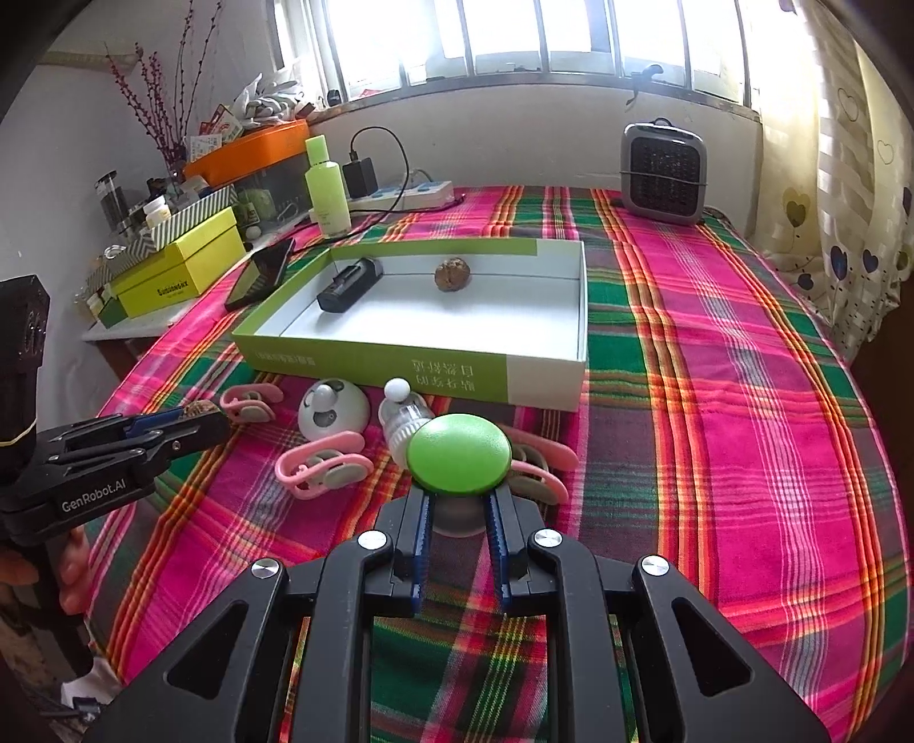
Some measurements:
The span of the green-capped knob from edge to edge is 3 cm.
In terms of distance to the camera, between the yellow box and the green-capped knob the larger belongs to the yellow box.
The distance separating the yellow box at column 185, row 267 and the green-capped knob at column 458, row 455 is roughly 52 cm.
